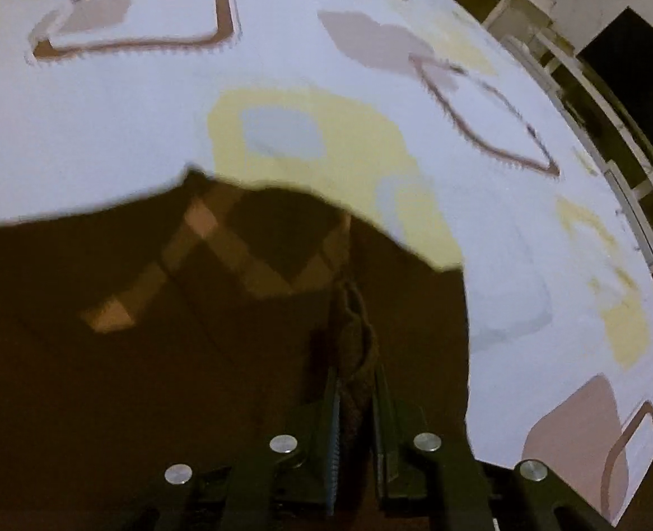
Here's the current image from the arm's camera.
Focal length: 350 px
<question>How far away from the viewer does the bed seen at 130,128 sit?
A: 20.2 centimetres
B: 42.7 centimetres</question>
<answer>A</answer>
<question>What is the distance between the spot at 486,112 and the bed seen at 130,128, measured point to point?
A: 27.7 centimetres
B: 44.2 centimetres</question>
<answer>B</answer>
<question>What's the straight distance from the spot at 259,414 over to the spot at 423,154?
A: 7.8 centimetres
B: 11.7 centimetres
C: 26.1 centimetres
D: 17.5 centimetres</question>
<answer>C</answer>
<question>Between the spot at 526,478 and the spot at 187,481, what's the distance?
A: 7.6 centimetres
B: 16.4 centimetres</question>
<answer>A</answer>
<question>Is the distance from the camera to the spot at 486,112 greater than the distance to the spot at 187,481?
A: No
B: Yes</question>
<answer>B</answer>
